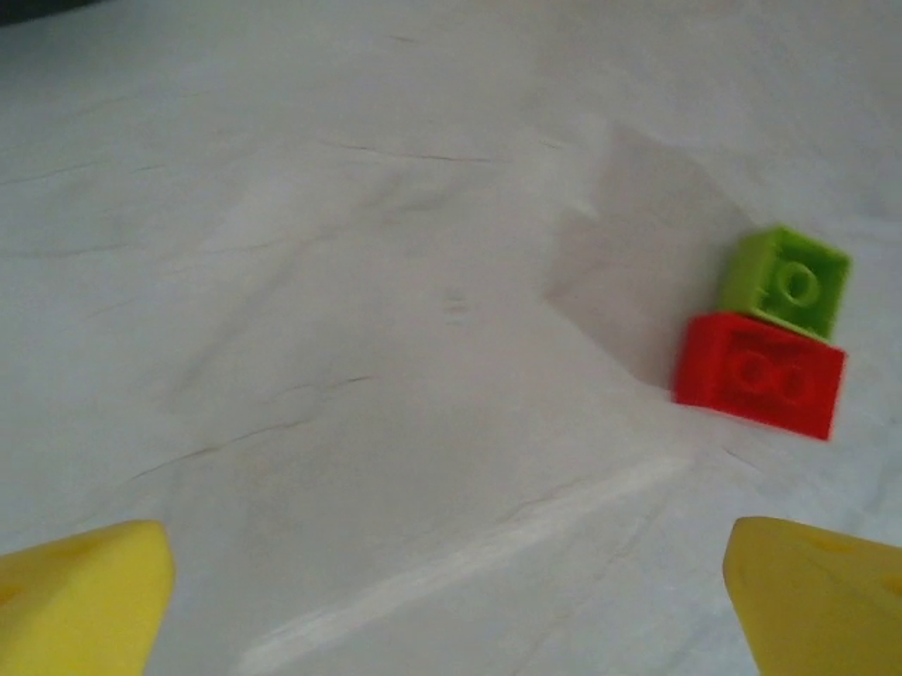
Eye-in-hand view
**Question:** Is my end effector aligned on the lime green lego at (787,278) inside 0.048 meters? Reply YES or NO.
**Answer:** NO

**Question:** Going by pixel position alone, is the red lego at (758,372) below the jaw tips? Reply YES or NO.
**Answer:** NO.

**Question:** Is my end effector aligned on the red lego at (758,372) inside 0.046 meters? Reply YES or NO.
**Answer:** NO

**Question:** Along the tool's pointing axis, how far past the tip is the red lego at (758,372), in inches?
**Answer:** 3.5 inches.

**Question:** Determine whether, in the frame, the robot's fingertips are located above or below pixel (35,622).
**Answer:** Above.

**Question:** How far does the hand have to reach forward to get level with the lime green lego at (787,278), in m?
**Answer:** 0.109 meters forward.

